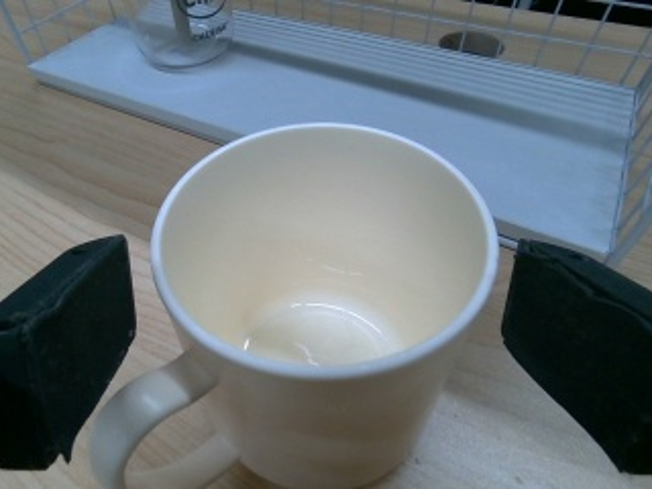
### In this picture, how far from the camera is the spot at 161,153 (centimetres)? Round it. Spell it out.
Twenty-seven centimetres

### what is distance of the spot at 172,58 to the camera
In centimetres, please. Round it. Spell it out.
Twenty-nine centimetres

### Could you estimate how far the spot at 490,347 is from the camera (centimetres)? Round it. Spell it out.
Nineteen centimetres

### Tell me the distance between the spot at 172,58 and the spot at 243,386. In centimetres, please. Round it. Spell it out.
Twenty-seven centimetres

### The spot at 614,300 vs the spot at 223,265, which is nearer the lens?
The spot at 614,300

